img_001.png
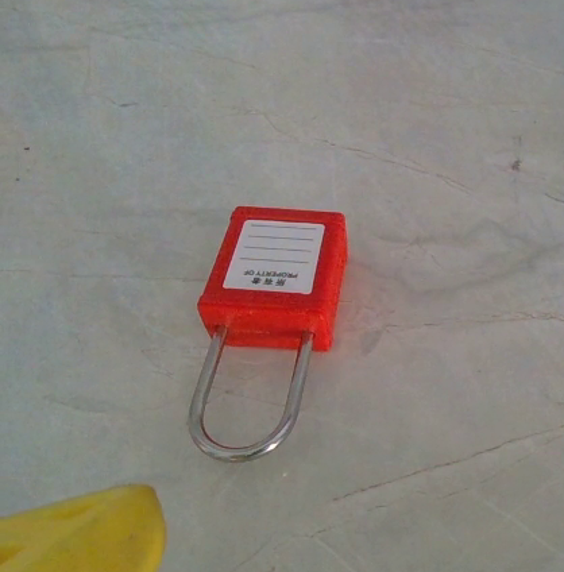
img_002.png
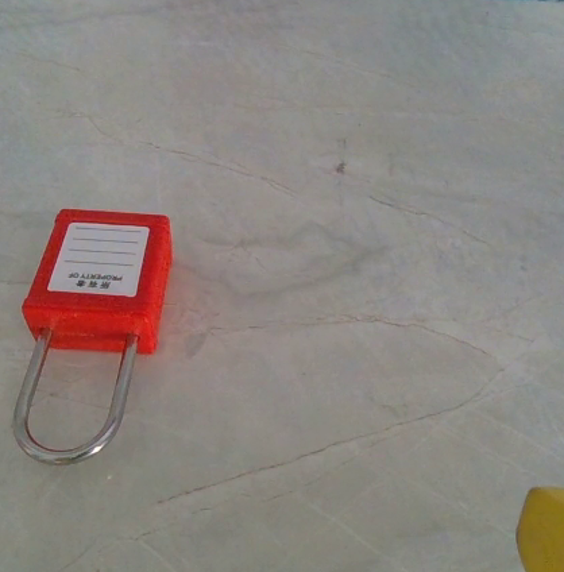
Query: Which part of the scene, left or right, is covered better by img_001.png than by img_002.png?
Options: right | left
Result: left
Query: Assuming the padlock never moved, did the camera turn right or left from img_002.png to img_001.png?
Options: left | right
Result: left
